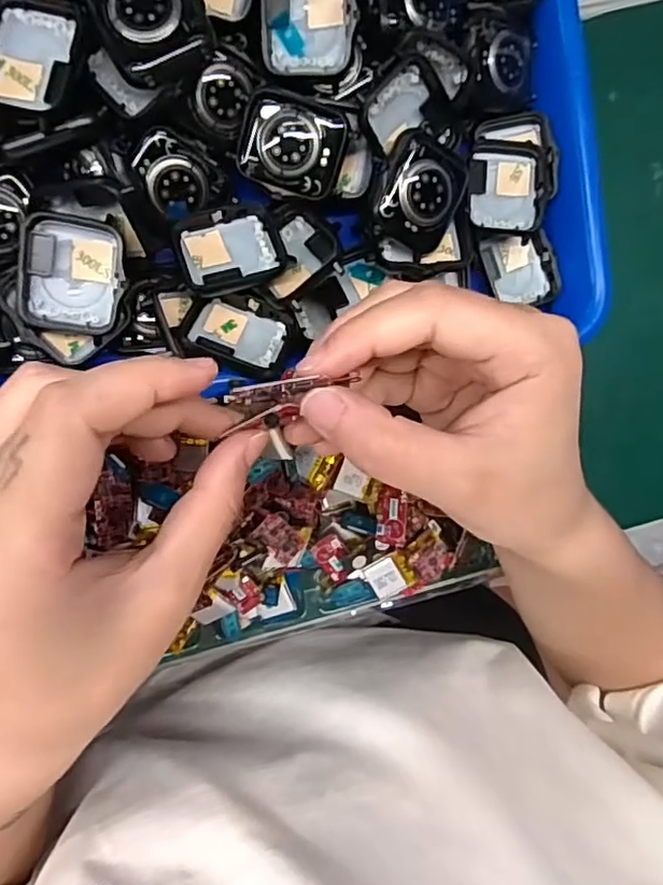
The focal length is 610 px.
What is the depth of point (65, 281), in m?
0.22
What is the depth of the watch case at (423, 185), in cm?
25.0
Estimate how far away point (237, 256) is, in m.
0.24
